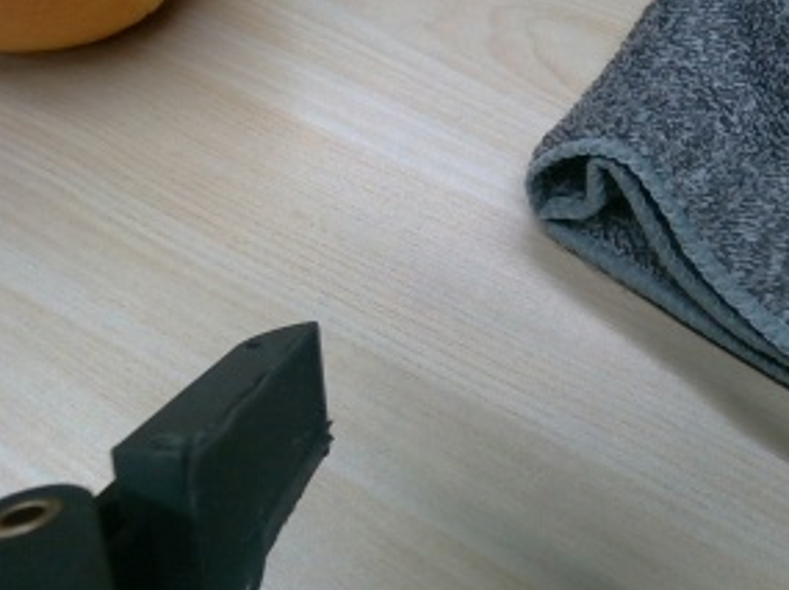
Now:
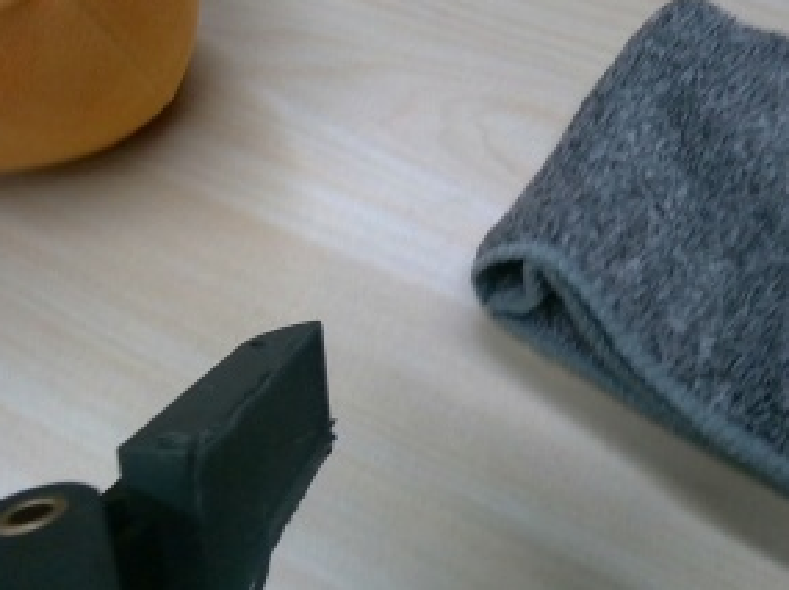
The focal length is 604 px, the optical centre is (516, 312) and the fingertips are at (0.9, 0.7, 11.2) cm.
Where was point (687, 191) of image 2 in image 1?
[756, 105]
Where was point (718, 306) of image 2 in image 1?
out of view
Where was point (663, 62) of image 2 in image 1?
out of view
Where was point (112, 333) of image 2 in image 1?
[141, 228]
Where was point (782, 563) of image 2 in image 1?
out of view
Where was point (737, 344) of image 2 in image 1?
out of view
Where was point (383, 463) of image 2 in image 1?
[427, 372]
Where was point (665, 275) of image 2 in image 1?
[735, 185]
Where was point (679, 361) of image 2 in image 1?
[750, 272]
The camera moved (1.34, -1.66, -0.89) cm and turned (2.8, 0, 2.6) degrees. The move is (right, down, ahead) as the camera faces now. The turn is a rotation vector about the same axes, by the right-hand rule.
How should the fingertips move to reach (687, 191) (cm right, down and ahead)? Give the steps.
In image 1: (756, 105)
Lens distortion: small
Without the rotation = (756, 105) rotated by (-2.8, 0, -2.6) degrees = (743, 127)
Parallax in y = 127 - 191 = -64 px
Pixels from centre = 127 - 312 = -185 px
Depth = (focal length * move down - pixels from centre * move ahead) / parallax = (604 * (-1.66) - (-185) * (-0.89)) / (-64) = (-1002.64 - 164.65) / (-64) = -1167.29 / (-64) = 18.2 cm
Right of the camera = (x - centre x) * depth / focal length = (687 - 516) * 18.2 / 604 = 5.2 cm
Down from the camera = (y - centre y) * depth / focal length = (191 - 312) * 18.2 / 604 = -3.6 cm
Offset = (right, down, depth) - fingertips = (5.2, -3.6, 18.2) - (0.9, 0.7, 11.2) = (4.3, -4.3, 7.0) cm
Would closing now pinch that exact spot? no
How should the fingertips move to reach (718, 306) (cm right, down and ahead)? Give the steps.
In image 1: out of view, so can't triangulate
Depth: about 15.8 cm
Right of the camera = (x - centre x) * depth / focal length = (718 - 516) * 15.8 / 604 = 5.3 cm
Down from the camera = (y - centre y) * depth / focal length = (306 - 312) * 15.8 / 604 = -0.2 cm
Offset = (right, down, depth) - fingertips = (5.3, -0.2, 15.8) - (0.9, 0.7, 11.2) = (4.4, -0.9, 4.6) cm
Would closing now pinch that exact spot? no
